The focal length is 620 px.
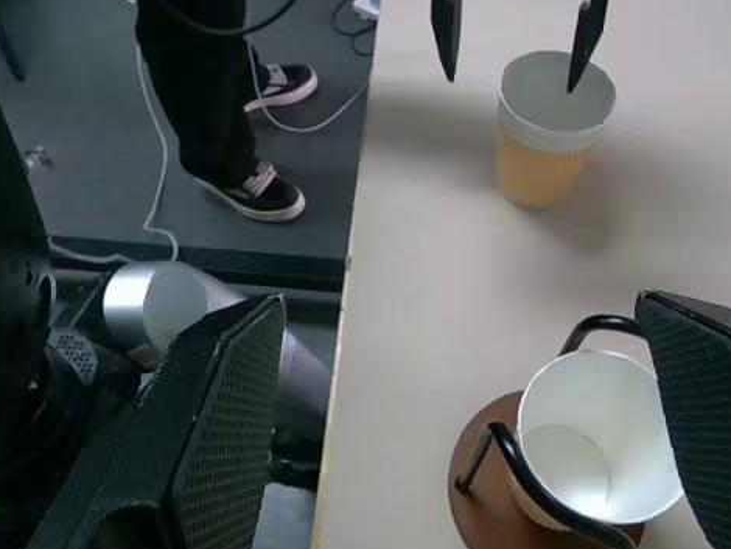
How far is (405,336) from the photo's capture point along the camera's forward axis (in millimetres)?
371

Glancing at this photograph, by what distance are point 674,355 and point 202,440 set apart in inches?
2.67

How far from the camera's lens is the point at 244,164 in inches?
44.51

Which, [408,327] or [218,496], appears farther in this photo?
[408,327]

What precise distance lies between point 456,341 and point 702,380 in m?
0.288

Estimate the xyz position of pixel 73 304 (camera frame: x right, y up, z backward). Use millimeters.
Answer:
(-201, -20, -437)

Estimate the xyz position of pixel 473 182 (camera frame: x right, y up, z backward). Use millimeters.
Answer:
(76, 64, -428)

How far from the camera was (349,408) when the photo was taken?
350mm

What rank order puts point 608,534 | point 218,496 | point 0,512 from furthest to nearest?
point 0,512, point 608,534, point 218,496

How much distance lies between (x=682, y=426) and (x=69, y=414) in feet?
1.109

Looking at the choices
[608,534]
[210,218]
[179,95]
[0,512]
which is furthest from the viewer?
[210,218]

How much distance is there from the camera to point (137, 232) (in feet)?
3.956

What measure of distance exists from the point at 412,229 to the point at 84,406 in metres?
0.224

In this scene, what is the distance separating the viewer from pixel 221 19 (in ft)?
2.962

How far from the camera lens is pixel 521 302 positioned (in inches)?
14.94

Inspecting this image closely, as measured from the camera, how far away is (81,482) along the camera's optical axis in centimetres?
6.3

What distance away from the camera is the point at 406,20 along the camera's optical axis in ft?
1.679

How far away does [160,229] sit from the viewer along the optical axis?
119.6 cm

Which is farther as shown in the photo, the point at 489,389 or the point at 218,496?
the point at 489,389

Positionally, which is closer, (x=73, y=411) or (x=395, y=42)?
(x=73, y=411)

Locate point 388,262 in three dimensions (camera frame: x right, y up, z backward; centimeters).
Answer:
(1.5, 0.8, -39.8)

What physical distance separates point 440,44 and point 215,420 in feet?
1.097

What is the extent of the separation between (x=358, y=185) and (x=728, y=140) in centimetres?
27.7
